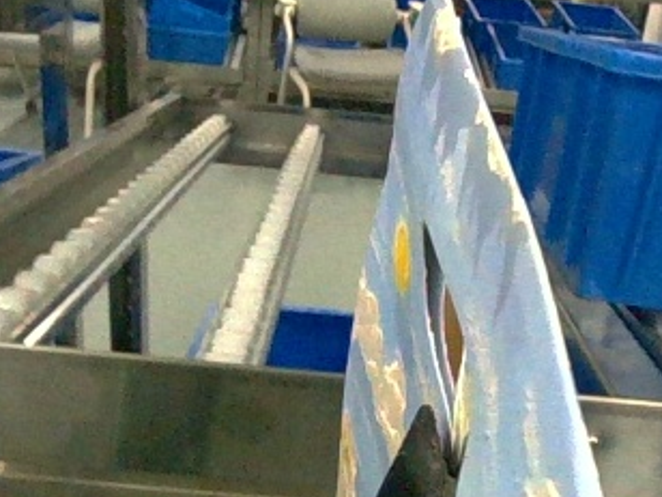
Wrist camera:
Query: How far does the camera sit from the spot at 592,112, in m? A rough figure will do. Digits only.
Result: 0.60
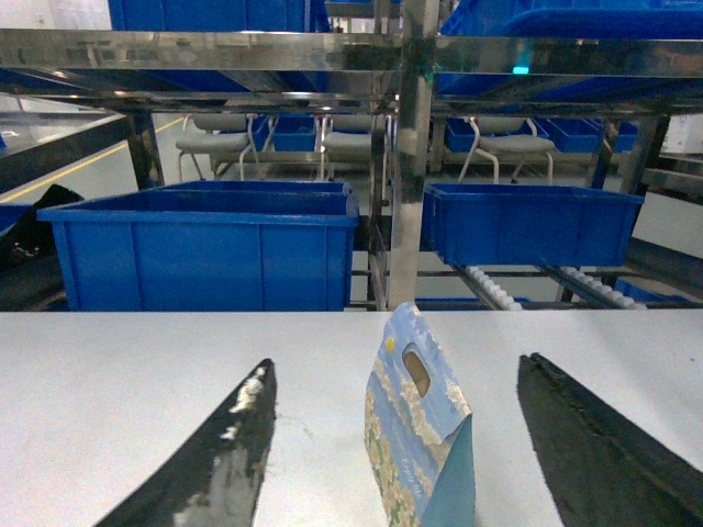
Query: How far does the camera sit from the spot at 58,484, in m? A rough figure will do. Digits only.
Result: 0.37
